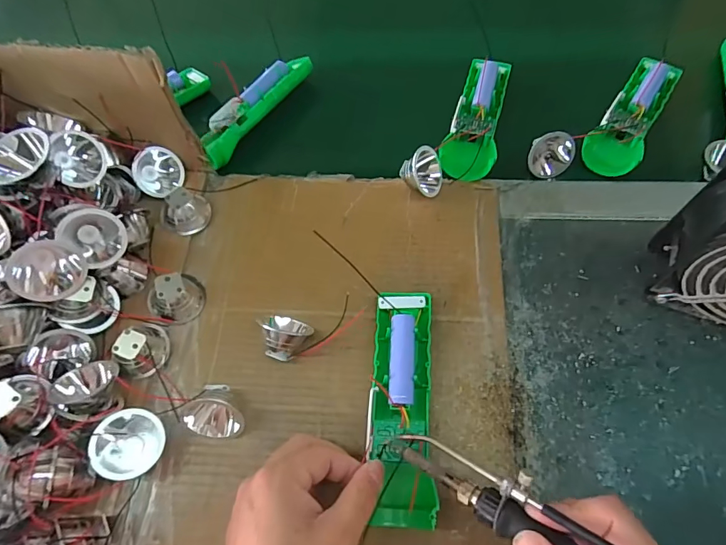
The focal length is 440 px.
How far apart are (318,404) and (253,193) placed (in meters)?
0.204

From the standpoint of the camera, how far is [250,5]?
0.769 m

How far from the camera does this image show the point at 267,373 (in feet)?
1.113

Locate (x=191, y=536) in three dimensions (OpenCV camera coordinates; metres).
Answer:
(-0.114, 0.177, 0.301)

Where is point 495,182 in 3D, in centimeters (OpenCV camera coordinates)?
(12.1, -8.1, 39.4)

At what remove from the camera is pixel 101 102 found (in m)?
0.356

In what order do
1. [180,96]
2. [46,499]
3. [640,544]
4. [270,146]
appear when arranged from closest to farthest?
[640,544] → [46,499] → [180,96] → [270,146]

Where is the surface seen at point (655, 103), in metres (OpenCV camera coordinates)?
(0.268, -0.155, 0.392)

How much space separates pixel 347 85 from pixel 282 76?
47.2cm

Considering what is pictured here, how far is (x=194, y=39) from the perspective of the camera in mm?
766

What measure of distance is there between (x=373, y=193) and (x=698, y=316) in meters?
0.281

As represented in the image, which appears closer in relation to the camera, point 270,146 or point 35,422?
point 35,422

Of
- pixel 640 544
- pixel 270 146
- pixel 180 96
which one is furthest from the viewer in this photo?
pixel 270 146

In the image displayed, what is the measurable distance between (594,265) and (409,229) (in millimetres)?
157

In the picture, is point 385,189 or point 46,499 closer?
point 46,499

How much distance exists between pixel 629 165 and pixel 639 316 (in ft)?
0.437

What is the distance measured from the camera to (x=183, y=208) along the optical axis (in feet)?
1.267

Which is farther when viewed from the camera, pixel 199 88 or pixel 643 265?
pixel 199 88

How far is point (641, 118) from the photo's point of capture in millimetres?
385

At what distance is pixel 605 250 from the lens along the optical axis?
36.1 cm

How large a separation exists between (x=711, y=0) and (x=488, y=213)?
619 mm

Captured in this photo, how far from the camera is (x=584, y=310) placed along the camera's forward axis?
1.143ft

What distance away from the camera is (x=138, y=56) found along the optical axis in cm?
32.5
